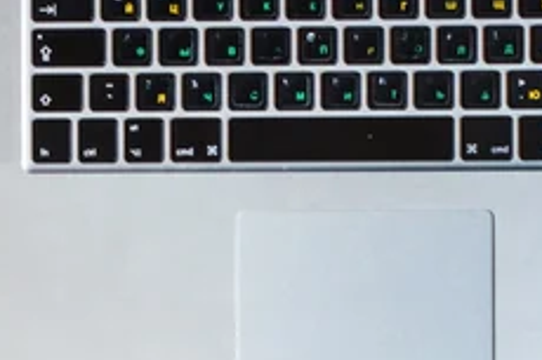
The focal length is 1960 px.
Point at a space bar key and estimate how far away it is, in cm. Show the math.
Pixel: (340, 140)
Endpoints: (229, 142), (453, 140)
Apparent span = √((453 − 229)² + (142 − 140)²) = 224 px
True span ≈ 9.1 cm
Distance = focal length × true span ÷ apparent span = 1960 × 9.1 ÷ 224 = 79.6 cm
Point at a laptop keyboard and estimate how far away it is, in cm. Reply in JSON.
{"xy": [368, 34], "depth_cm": 79.2}
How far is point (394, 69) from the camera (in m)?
0.792
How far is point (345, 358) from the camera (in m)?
0.800
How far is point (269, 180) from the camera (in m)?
0.793
